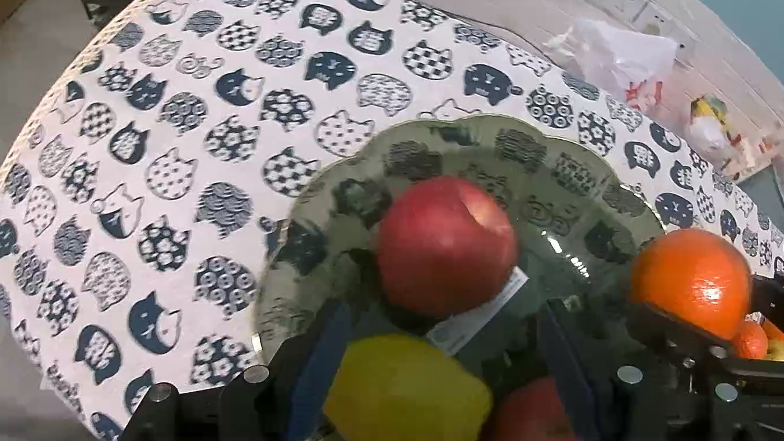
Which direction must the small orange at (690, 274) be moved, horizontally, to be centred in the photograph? left
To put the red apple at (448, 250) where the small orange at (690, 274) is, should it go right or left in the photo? right
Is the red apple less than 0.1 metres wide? Yes
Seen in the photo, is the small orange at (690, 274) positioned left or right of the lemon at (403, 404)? right
